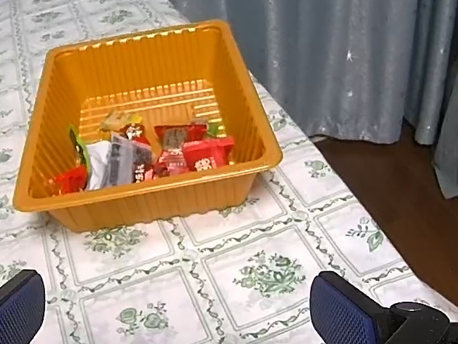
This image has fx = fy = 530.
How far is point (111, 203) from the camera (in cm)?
42.4
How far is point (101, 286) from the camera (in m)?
0.41
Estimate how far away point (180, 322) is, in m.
0.37
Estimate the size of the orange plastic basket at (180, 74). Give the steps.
True size ≈ 21.4 cm
Edge pixels: (25, 145), (262, 107)
Size in pixels = √((262 − 25)² + (145 − 107)²) = 240 px
